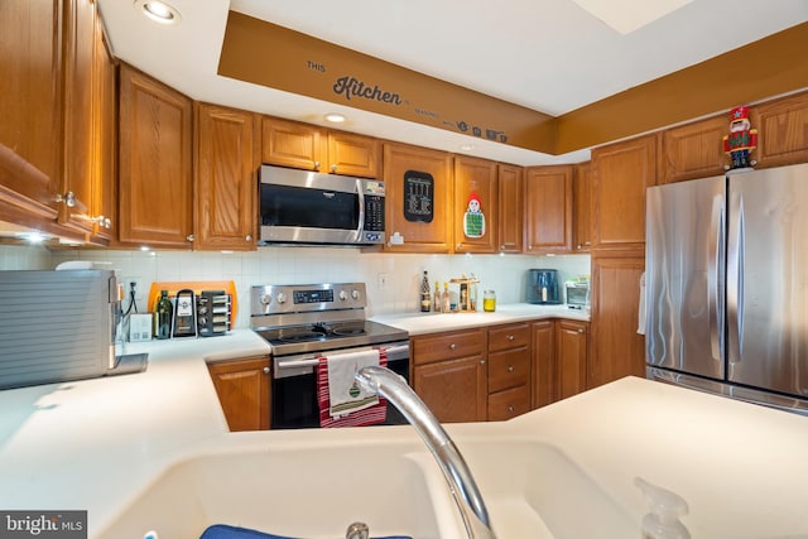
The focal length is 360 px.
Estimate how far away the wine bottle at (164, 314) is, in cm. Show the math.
Endpoints: (165, 290), (163, 339)
True size ≈ 26.5 cm
Size in pixels = √((165 − 163)² + (339 − 290)²) = 49 px
Depth = focal length × true size ÷ size in pixels = 360 × 26.5 ÷ 49 = 194.7 cm
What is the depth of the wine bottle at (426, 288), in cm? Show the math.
Endpoints: (425, 270), (425, 312)
True size ≈ 34.8 cm
Size in pixels = 312 − 270 = 42 px
Depth = focal length × true size ÷ size in pixels = 360 × 34.8 ÷ 42 = 298.3 cm
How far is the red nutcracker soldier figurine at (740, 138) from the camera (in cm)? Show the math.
Endpoints: (740, 106), (740, 169)
True size ≈ 32.2 cm
Size in pixels = 169 − 106 = 63 px
Depth = focal length × true size ÷ size in pixels = 360 × 32.2 ÷ 63 = 184.0 cm
